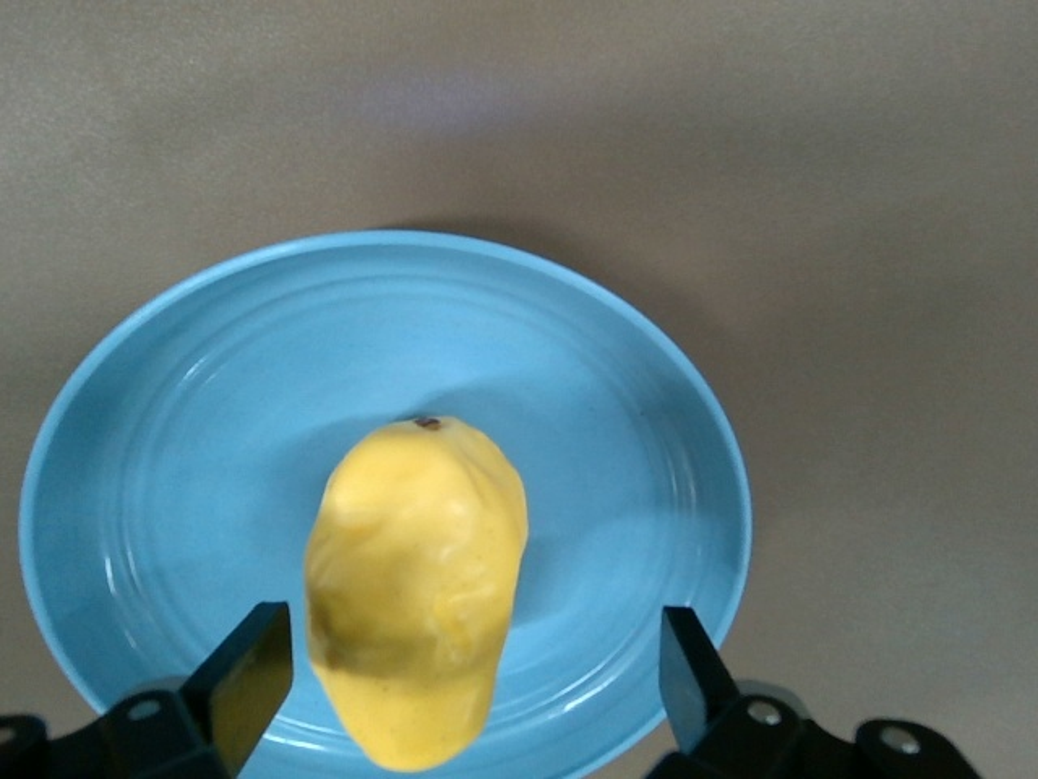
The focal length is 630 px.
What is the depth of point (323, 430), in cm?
17.9
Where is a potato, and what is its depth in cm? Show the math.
Pixel: (419, 593)
Opposite edges: (305, 571), (512, 612)
Span in pixels = √((512 - 305)² + (612 - 571)²) = 211 px
True span ≈ 4.8 cm
Depth = focal length × true span / span in pixels = 630 × 4.8 / 211 = 14.3 cm
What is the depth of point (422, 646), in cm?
13.8
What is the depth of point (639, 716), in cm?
20.9
